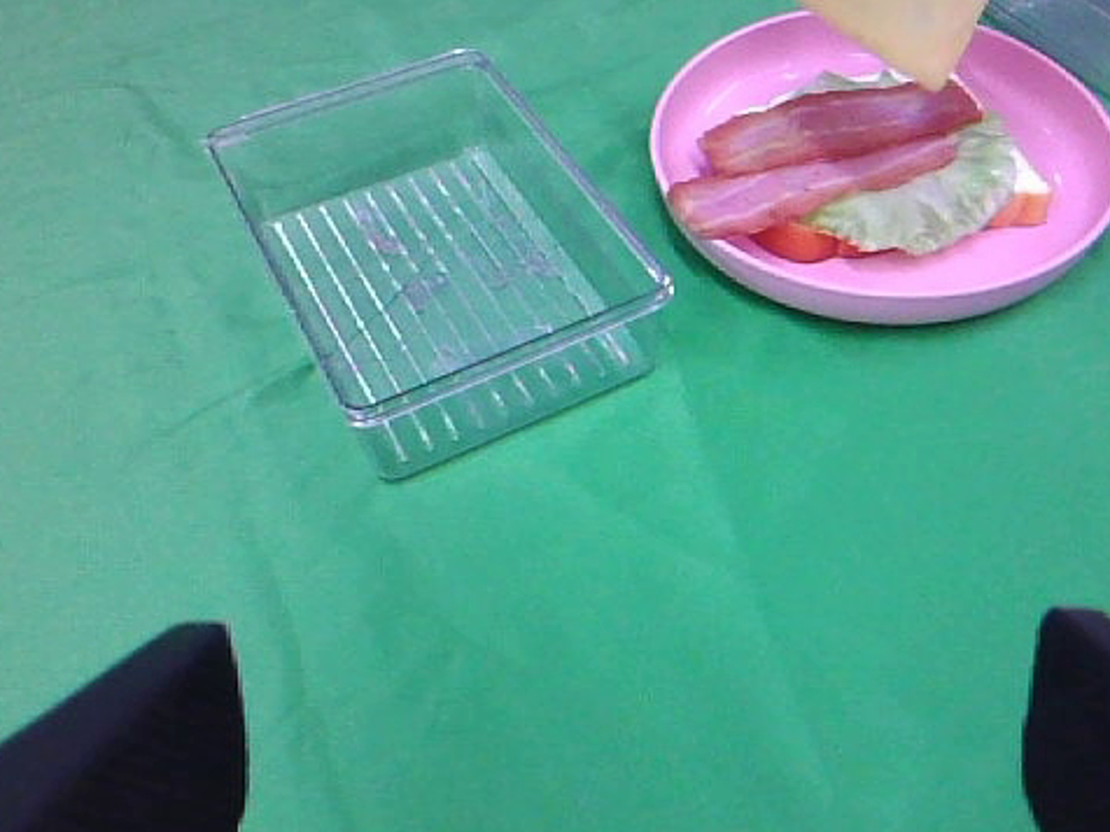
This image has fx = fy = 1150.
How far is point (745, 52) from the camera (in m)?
0.576
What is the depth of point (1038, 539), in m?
0.418
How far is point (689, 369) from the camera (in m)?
0.474
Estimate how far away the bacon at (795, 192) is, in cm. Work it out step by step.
Actual span ≈ 11.9 cm
Endpoints: (676, 213), (935, 168)
Span in pixels = √((935 − 676)² + (213 − 168)²) = 263 px
Depth = focal length × actual span ÷ span in pixels = 1150 × 11.9 ÷ 263 = 52.0 cm
